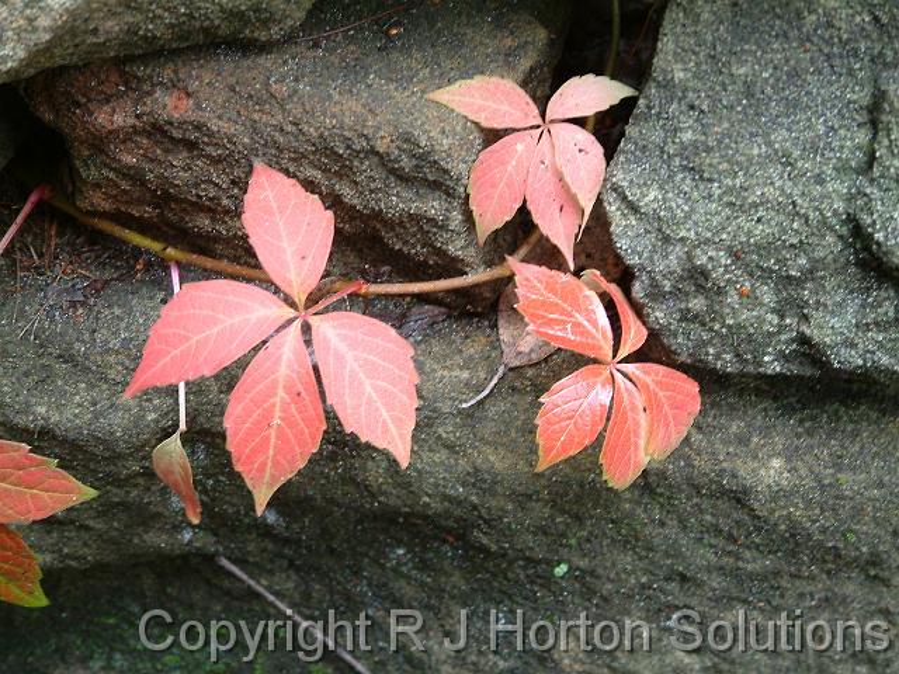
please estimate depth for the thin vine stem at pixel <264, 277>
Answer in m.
0.569 meters.
